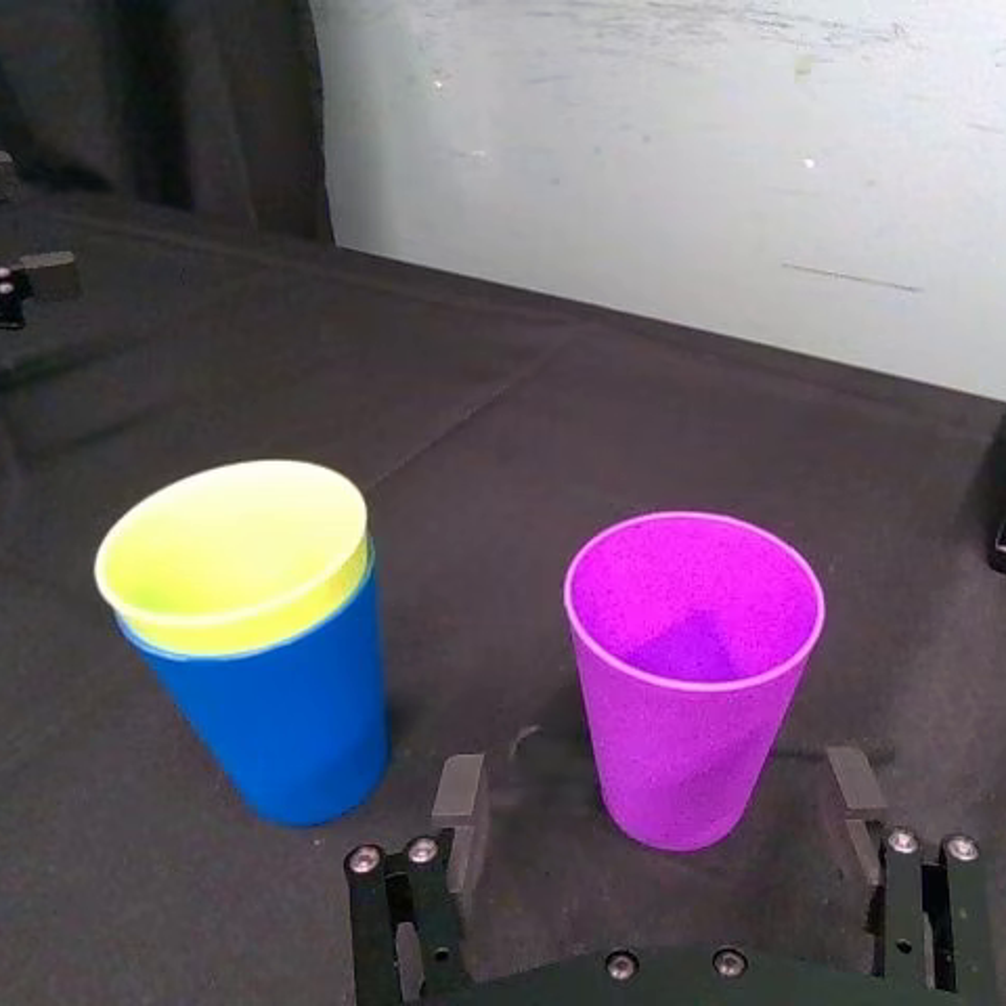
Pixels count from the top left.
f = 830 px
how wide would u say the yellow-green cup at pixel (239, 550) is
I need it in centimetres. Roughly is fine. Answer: 6 cm
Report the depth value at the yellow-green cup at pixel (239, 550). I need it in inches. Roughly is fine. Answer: 9 in
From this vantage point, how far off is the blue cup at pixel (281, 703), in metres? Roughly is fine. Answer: 0.20 m
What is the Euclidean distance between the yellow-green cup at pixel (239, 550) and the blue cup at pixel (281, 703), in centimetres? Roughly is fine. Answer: 6 cm
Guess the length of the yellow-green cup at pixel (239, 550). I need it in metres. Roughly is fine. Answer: 0.10 m
